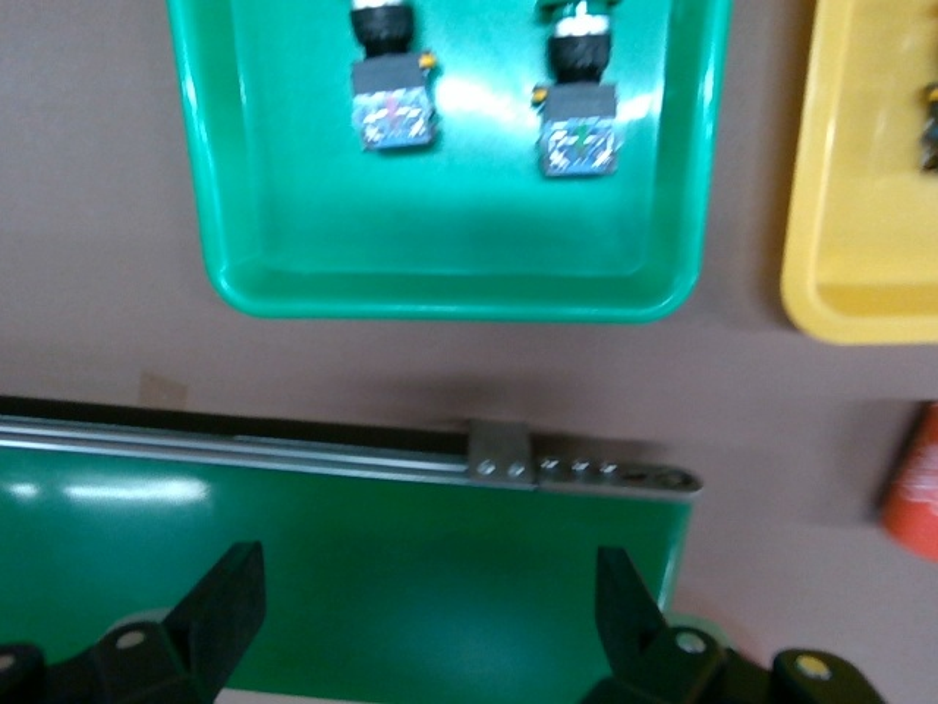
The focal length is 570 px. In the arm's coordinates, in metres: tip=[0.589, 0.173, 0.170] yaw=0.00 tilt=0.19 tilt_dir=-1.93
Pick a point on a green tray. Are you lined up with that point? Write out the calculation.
Green tray: at (320, 228)
Where the gripper would land: (470, 372)
Gap right in the picture ≈ -0.081 m
Gap up in the picture ≈ 0.082 m
Picture right, in the arm's axes = (cos(yaw), sin(yaw)) = (cos(0.00), sin(0.00)) = (1.000, 0.000)
Picture up, in the arm's axes = (-sin(yaw), cos(yaw)) = (0.000, 1.000)
Move = gap right × picture right + gap up × picture up = -0.081 × (1.000, 0.000) + 0.082 × (0.000, 1.000) = (-0.081, 0.082) m
Goal = tip + move = (0.589, 0.173) + (-0.081, 0.082) = (0.508, 0.255) m
Distance to move = √((-0.081)² + 0.082²) = 0.115 m
Lined up (within 0.02 m)? 0.115 ≥ 0.02, so no
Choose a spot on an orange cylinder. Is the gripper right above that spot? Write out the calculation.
Orange cylinder: at (910, 512)
Where the gripper would land: (470, 372)
Gap right in the picture ≈ 0.260 m
Gap up in the picture ≈ -0.082 m
Picture right, in the arm's axes = (cos(yaw), sin(yaw)) = (cos(0.00), sin(0.00)) = (1.000, 0.000)
Picture up, in the arm's axes = (-sin(yaw), cos(yaw)) = (0.000, 1.000)
Move = gap right × picture right + gap up × picture up = 0.260 × (1.000, 0.000) + (-0.082) × (0.000, 1.000) = (0.260, -0.082) m
Goal = tip + move = (0.589, 0.173) + (0.260, -0.082) = (0.849, 0.091) m
Distance to move = √(0.260² + (-0.082)²) = 0.273 m
Lined up (within 0.02 m)? 0.273 ≥ 0.02, so no
